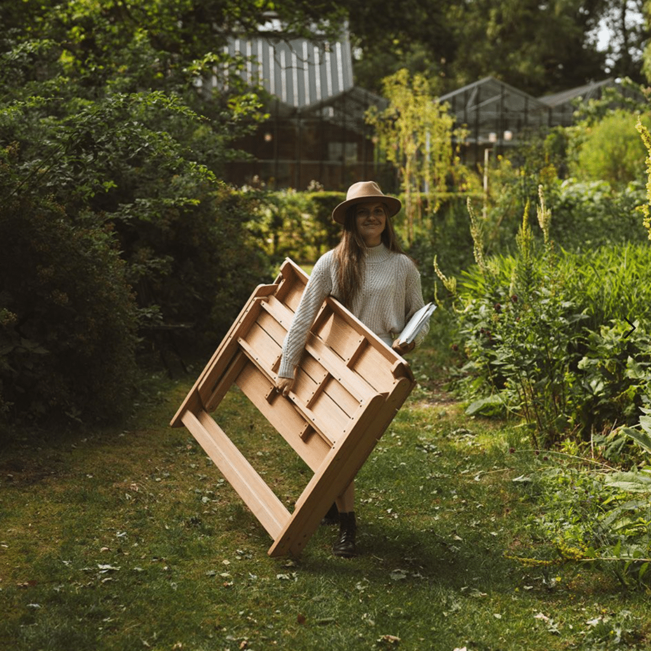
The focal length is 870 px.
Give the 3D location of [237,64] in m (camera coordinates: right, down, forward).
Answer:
(-1.24, -3.68, 12.29)

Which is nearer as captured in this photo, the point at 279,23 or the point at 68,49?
the point at 68,49

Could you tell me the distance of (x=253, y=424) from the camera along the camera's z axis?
688 centimetres

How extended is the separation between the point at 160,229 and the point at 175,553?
14.7 ft

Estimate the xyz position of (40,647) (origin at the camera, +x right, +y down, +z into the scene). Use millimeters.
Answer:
(-1076, 1212, 3283)

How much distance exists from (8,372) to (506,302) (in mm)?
3473

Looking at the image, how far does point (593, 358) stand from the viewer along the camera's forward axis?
5.55m

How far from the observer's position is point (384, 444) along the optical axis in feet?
20.8

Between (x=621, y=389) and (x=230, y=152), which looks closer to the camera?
(x=621, y=389)

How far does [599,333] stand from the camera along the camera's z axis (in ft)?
18.7

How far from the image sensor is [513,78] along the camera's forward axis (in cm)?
4316

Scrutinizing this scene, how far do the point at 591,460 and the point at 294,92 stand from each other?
68.4 ft

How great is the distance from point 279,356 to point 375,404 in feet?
2.96

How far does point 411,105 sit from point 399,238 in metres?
2.15

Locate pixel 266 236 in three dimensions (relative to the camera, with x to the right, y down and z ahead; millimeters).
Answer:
(-831, -1257, 12312)

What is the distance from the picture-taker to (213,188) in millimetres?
8945

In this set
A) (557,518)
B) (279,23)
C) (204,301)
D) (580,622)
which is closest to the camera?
(580,622)

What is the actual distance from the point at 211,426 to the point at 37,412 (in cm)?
154

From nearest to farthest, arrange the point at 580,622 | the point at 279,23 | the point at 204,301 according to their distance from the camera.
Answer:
the point at 580,622 < the point at 204,301 < the point at 279,23

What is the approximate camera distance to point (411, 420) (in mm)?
6926

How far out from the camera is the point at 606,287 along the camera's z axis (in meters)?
5.89

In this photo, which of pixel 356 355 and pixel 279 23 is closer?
pixel 356 355

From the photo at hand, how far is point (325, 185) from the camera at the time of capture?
893 inches
